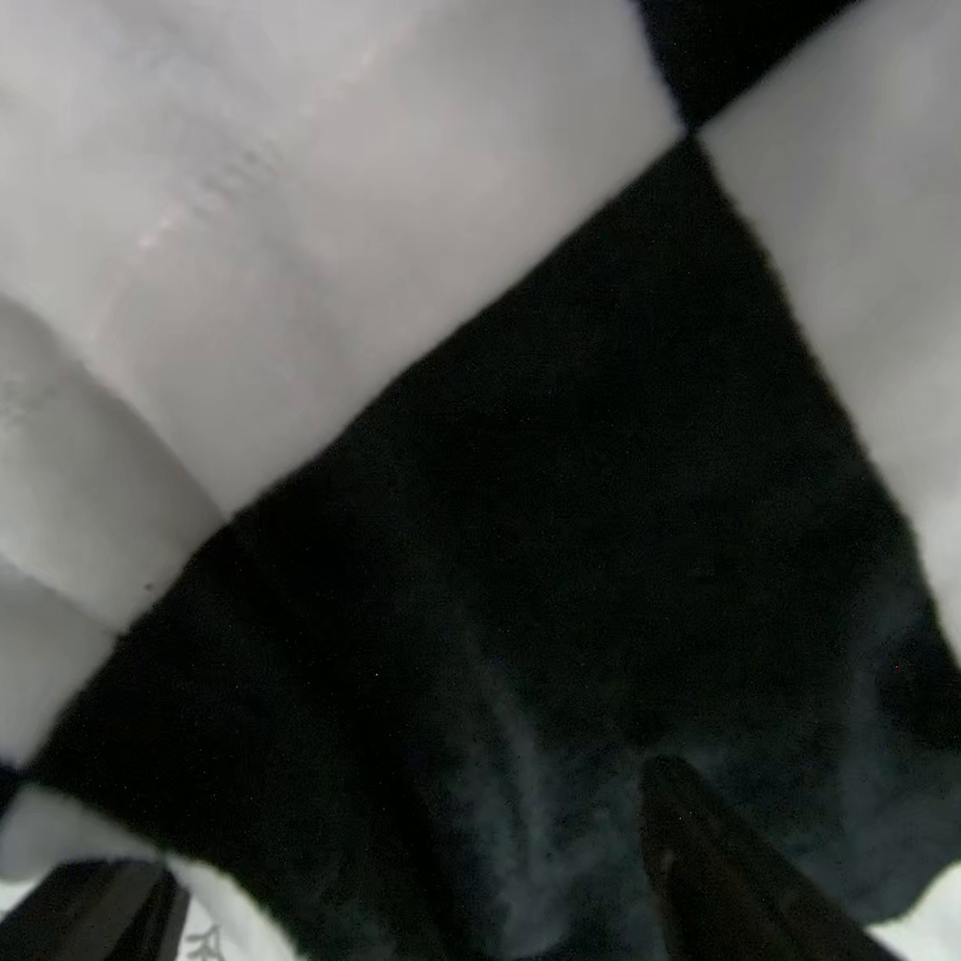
**Question:** need to line up on the cloth seen at (385,412), how much each way
[inches] Digits only. Use signs: + is left and up.
**Answer:** [0.2, 2.3]

**Question:** Along the approach direction, how far must the gripper still advance to reach the cloth seen at (385,412) (inches)? Digits only.
**Answer:** 0.8

